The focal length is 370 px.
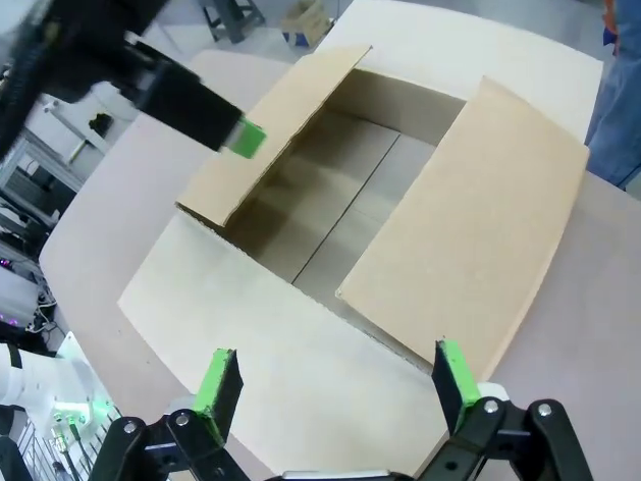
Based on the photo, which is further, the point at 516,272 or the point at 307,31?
the point at 307,31

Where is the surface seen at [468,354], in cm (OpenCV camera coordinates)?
(10.0, 7.6, 22.7)

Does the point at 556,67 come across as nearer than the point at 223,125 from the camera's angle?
No

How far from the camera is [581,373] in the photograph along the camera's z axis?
279mm

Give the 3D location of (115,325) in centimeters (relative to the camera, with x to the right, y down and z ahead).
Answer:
(-30.3, 12.5, 47.7)

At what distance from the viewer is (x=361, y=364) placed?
0.853ft

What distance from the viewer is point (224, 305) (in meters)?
0.321

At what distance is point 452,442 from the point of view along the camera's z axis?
0.083 m

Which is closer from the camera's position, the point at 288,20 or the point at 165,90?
the point at 165,90

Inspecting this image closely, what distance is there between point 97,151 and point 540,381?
112.16 inches

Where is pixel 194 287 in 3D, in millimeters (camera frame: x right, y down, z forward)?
(-122, 46, 341)

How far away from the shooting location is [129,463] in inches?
3.09

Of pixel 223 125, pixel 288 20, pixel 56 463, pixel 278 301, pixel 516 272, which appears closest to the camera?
pixel 223 125

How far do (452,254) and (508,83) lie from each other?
0.679ft

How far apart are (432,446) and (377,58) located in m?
0.396

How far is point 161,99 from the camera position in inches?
6.22

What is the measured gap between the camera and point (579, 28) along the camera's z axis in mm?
1417

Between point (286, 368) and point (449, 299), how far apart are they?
0.446ft

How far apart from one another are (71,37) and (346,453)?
0.302m

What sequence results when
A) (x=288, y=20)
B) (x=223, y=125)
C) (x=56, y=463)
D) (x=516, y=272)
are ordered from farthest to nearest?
1. (x=288, y=20)
2. (x=56, y=463)
3. (x=516, y=272)
4. (x=223, y=125)

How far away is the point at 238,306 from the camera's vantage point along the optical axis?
31.5cm

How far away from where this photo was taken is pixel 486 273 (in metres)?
0.241
